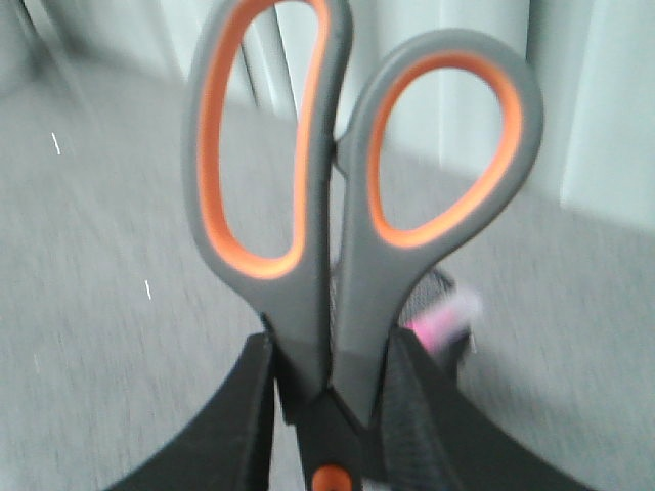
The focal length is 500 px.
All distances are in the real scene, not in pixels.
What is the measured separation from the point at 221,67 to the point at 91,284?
0.375 meters

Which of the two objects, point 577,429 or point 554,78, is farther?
point 554,78

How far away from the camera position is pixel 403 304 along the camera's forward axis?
11.8 cm

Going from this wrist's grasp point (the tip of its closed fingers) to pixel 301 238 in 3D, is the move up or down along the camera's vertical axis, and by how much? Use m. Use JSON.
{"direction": "up", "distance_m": 0.031}

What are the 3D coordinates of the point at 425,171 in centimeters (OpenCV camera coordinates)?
(9.2, -6.2, 49.3)

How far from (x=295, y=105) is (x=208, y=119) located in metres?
0.514

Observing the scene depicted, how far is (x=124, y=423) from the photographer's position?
324 mm

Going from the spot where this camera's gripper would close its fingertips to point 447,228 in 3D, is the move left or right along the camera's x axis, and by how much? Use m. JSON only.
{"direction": "right", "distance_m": 0.027}

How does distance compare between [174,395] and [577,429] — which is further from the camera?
[174,395]

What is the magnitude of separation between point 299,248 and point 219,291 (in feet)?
1.001

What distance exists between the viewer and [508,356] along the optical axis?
1.082ft

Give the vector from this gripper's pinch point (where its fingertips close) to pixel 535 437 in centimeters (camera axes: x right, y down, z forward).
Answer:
(11.6, 8.4, 17.1)

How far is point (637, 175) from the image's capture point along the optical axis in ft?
1.306

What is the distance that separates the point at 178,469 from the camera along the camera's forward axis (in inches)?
2.58

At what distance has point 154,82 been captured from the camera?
0.715 metres

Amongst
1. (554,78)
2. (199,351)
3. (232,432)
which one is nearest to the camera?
(232,432)

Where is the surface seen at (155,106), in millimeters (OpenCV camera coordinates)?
(-232, -169, 665)

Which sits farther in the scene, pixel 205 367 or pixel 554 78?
pixel 554 78

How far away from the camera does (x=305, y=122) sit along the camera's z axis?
0.110 metres

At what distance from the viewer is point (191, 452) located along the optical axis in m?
0.070

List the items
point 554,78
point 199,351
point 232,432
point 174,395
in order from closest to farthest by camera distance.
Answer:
point 232,432, point 174,395, point 199,351, point 554,78

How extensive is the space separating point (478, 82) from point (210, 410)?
0.406 m

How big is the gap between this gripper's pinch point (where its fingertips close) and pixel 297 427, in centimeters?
2.1

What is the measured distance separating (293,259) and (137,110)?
2.060 feet

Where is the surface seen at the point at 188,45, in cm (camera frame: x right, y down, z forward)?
(-18.7, -24.9, 66.4)

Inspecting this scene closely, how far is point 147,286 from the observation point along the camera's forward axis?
0.415 metres

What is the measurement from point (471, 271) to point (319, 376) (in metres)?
0.290
